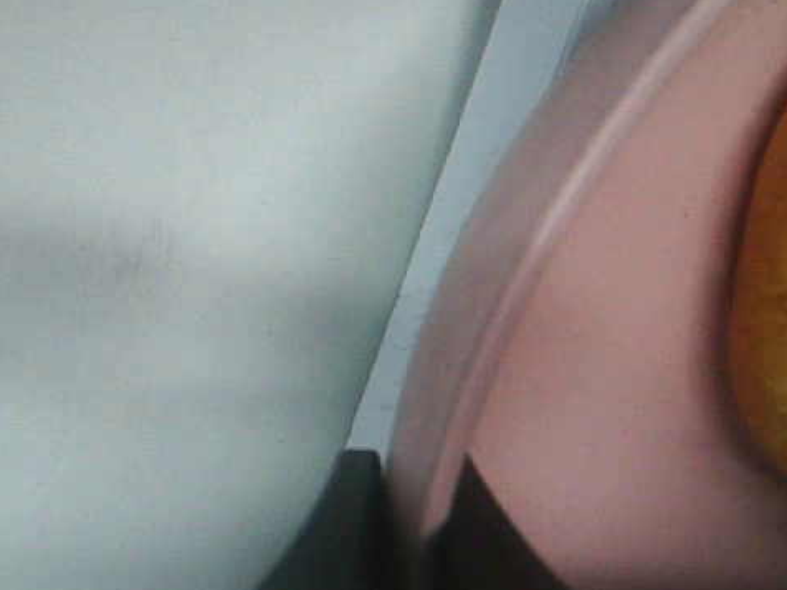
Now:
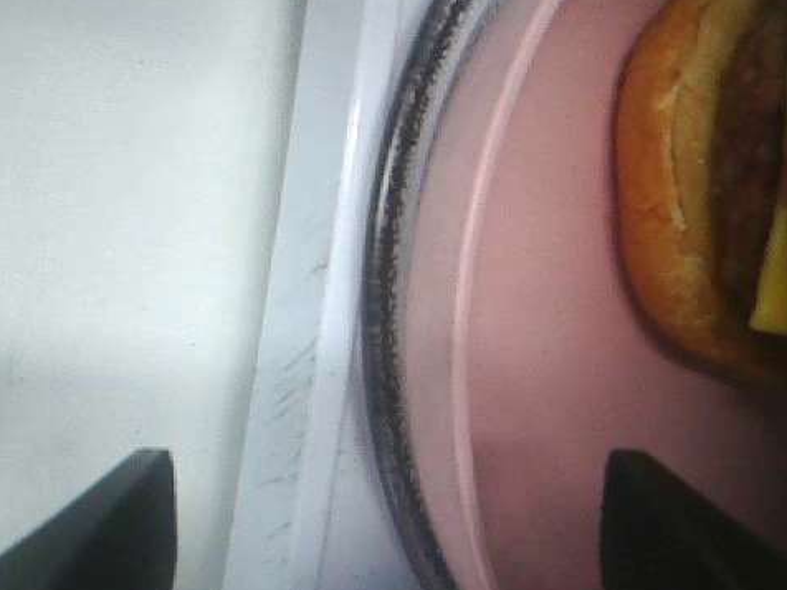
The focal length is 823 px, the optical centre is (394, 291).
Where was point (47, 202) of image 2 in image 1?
[226, 93]
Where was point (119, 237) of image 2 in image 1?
[285, 139]
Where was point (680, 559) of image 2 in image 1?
on the gripper
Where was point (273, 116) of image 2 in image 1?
[448, 43]
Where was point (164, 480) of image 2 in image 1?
on the gripper
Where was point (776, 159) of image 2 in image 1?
out of view
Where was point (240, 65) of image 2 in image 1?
out of view
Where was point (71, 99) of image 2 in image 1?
out of view
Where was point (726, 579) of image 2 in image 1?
on the gripper
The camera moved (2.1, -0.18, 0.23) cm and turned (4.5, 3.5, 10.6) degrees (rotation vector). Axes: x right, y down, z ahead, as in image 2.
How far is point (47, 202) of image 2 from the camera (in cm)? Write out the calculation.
In image 1: (226, 93)
Lens distortion: small
With the camera's turn undone = (226, 93) rotated by (-4.5, -3.5, -10.6) degrees = (148, 196)
Shift in x = 148 - 47 = 101 px
Pixels from centre = 148 - 394 = -246 px
Depth = (focal length · move right - pixels from centre · move ahead) / shift = (823 · 2.1 - (-246) · 0.23) / 101 = (1728.3 - (-56.58)) / 101 = 1784.88 / 101 = 17.7 cm
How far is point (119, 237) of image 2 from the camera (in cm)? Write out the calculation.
In image 1: (285, 139)
Lens distortion: small
With the camera's turn undone = (285, 139) rotated by (-4.5, -3.5, -10.6) degrees = (215, 231)
Shift in x = 215 - 119 = 96 px
Pixels from centre = 215 - 394 = -179 px
Depth = (focal length · move right - pixels from centre · move ahead) / shift = (823 · 2.1 - (-179) · 0.23) / 96 = (1728.3 - (-41.17)) / 96 = 1769.47 / 96 = 18.4 cm
